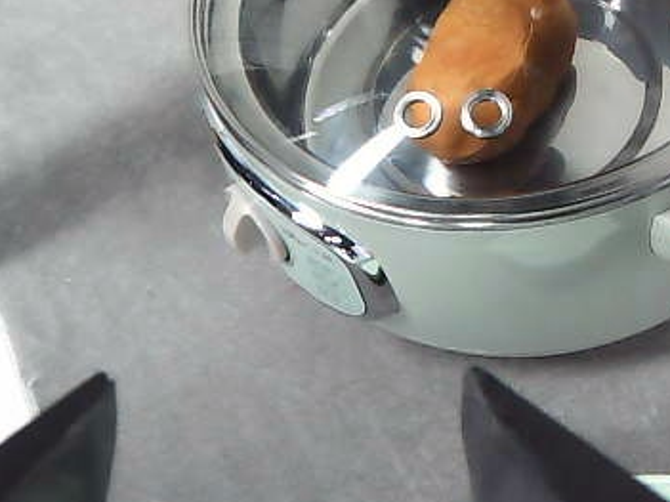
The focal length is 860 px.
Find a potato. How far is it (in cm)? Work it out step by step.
Position in the image: (504, 33)
Opposite edges: (432, 37), (554, 97)
Size in the image = sqrt((554 - 432)^2 + (97 - 37)^2) = 136 px
Actual size: about 5.8 cm
Distance = focal length * actual size / size in the image = 860 * 5.8 / 136 = 36.7 cm
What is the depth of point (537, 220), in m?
0.27
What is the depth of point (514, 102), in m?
0.35
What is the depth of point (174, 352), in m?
0.43
